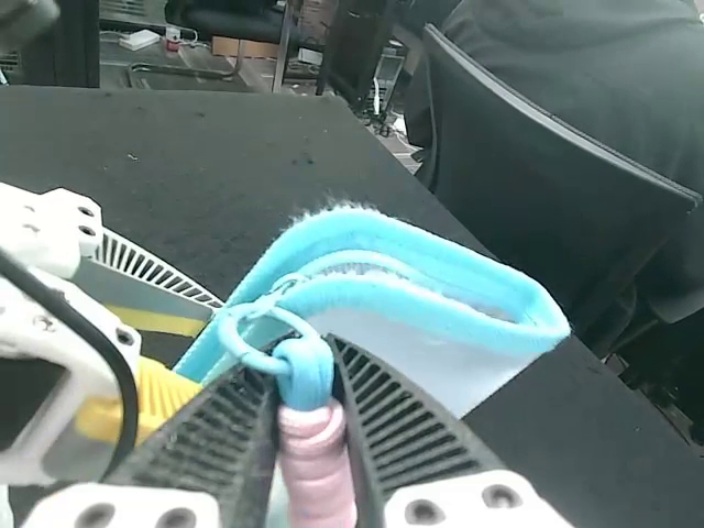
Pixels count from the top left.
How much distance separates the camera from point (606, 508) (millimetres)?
It's about 370 mm away.
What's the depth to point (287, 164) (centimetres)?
Looks like 55.7 cm.
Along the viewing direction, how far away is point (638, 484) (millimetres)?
Roughly 394 mm from the viewpoint.
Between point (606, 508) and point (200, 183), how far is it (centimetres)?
Roughly 44.0 cm in a straight line.
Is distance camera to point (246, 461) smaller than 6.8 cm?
Nope.
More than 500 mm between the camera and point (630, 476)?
Nope.
